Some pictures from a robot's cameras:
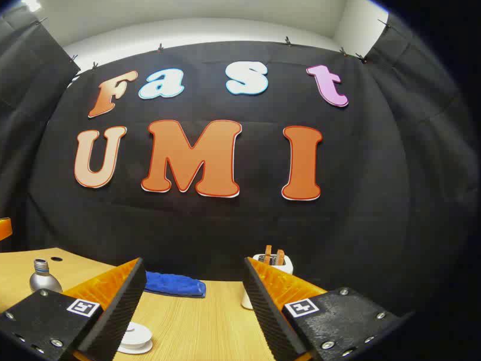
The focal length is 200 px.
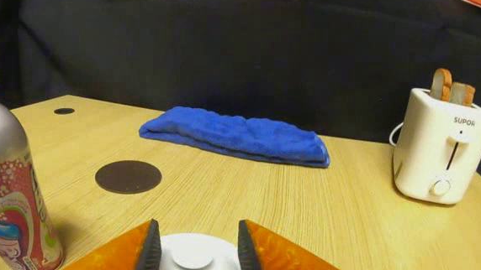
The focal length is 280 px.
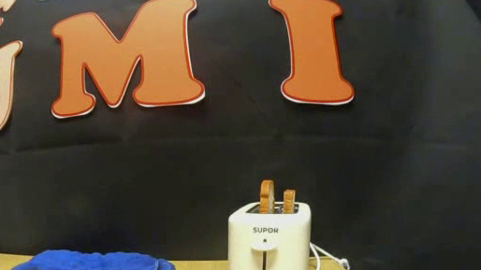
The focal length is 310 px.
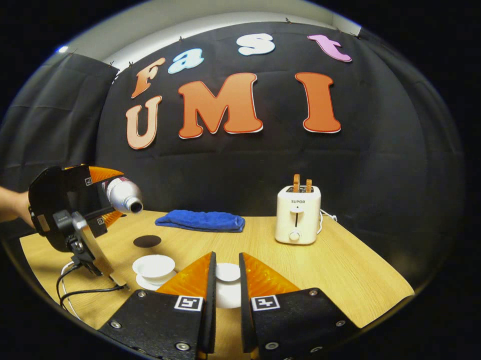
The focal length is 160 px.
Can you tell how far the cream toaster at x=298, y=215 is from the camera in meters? 0.38
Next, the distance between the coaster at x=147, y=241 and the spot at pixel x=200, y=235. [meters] 0.18
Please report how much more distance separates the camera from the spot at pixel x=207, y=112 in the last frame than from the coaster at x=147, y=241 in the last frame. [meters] 0.20
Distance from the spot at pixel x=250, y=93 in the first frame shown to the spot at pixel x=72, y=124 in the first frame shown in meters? 0.92
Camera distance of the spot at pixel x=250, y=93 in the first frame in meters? 0.73
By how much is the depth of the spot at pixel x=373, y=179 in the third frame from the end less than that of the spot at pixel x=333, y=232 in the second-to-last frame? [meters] 0.17
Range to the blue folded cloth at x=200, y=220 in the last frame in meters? 0.58
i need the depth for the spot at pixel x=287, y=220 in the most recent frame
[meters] 0.39
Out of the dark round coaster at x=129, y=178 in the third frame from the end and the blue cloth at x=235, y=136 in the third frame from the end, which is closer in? dark round coaster
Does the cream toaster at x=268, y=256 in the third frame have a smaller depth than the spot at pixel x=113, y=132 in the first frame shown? yep
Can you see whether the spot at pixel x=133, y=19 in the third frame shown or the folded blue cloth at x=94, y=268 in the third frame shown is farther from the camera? spot at pixel x=133, y=19 in the third frame shown
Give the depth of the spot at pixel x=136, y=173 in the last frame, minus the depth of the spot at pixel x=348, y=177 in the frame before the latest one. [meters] 0.17
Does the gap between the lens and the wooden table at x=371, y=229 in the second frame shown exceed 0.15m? yep
